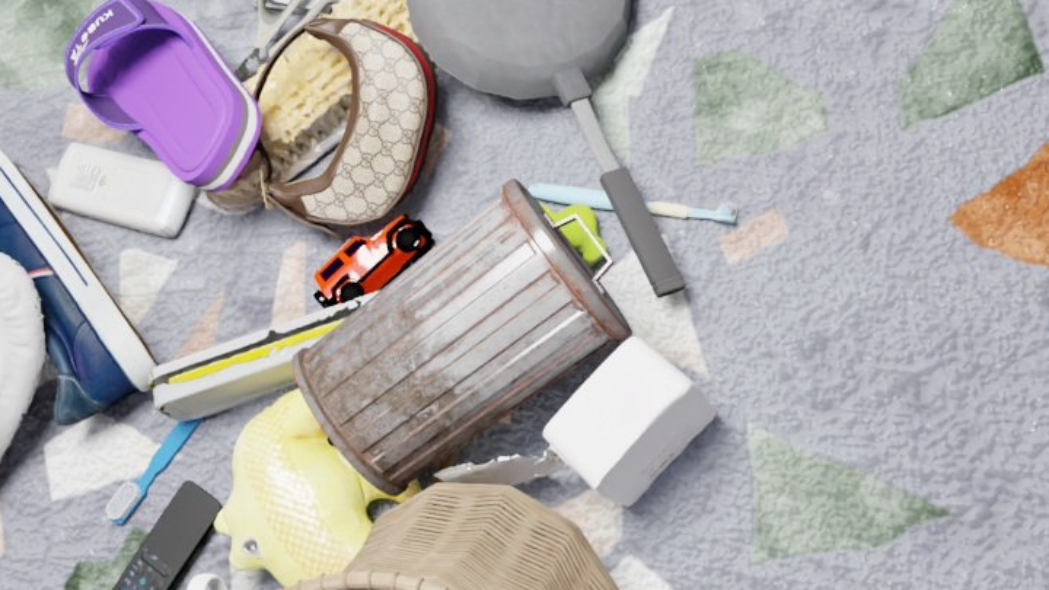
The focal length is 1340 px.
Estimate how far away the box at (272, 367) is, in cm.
100.9
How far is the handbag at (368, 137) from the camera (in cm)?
102.7
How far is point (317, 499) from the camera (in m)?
0.939
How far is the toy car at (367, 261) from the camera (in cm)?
102.2
